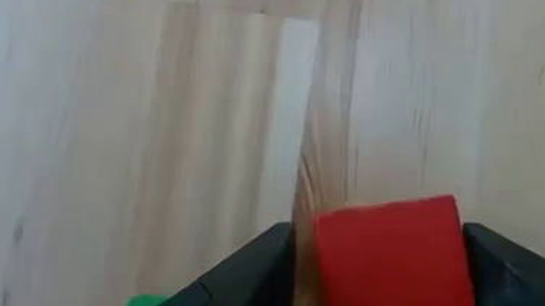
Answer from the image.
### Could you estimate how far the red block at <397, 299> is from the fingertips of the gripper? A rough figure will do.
roughly 20 mm

